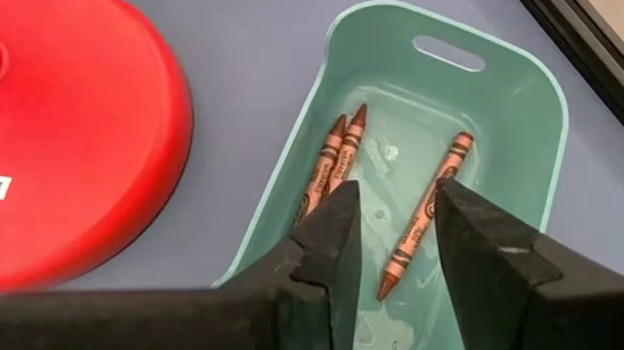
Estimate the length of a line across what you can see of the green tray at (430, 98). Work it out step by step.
Physical size ≈ 13.6 cm
Edges: (358, 313), (478, 33)
Size in pixels = √((478 - 358)² + (313 - 33)²) = 305 px
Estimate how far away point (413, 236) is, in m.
0.203
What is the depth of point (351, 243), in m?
0.080
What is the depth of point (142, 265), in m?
0.197
